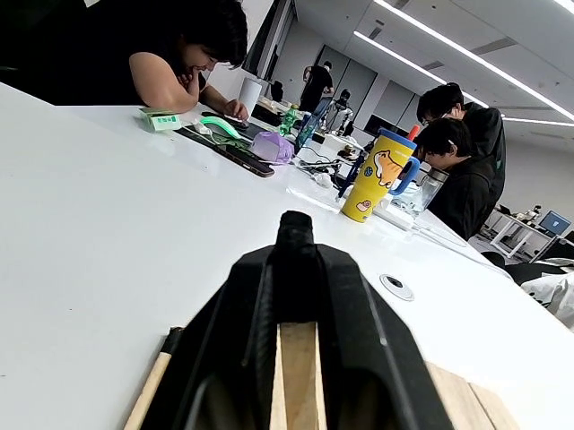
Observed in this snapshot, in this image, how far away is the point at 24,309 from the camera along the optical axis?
175 mm

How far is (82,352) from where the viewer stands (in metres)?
0.169

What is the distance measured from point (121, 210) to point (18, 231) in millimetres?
94

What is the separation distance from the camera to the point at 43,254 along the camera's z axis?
0.216m

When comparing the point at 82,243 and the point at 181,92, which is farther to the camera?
the point at 181,92

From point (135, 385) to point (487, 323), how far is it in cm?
51.6

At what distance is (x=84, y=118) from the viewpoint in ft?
1.613

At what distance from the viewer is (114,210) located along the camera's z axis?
0.300 metres

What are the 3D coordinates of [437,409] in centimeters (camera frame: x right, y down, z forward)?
(2.5, 3.0, 4.6)

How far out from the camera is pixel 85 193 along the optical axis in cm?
30.4

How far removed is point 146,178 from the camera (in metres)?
0.395

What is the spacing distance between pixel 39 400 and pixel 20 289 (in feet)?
0.280

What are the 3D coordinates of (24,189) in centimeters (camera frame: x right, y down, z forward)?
(-26.7, -4.5, 26.9)

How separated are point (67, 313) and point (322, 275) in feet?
0.656

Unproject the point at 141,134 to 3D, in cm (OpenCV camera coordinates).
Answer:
(-30.3, -20.0, 54.5)

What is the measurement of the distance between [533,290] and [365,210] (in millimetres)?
1072

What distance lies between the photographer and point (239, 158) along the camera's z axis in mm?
661

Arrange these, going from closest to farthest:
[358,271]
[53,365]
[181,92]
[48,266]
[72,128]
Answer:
[358,271], [53,365], [48,266], [72,128], [181,92]

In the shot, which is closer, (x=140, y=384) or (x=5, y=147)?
(x=140, y=384)

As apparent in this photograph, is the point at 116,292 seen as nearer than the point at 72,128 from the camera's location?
Yes

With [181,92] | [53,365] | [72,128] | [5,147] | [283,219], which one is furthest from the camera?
[181,92]

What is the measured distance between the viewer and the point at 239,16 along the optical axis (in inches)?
33.29

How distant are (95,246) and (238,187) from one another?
0.300 metres
